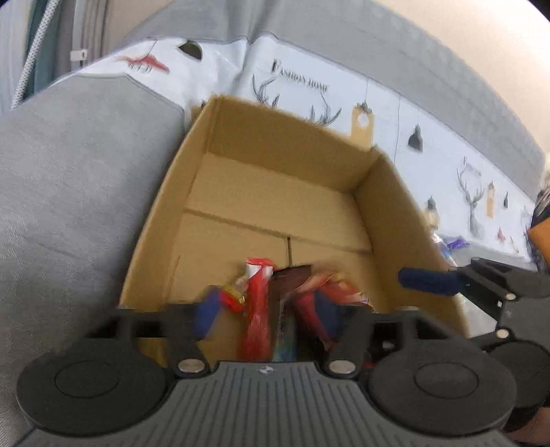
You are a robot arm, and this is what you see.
**Compared with the surface at (204,239), is the surface at (304,77) closer to the camera? Return JSON.**
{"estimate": false}

**Compute the norm of the vector from the surface at (318,68) to the surface at (189,159). Report lengths in centimeters. Return JSON.**
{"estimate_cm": 36.9}

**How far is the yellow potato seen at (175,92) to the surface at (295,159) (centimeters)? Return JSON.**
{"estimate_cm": null}

**Locate an open cardboard box with one point. Return JSON.**
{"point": [275, 193]}

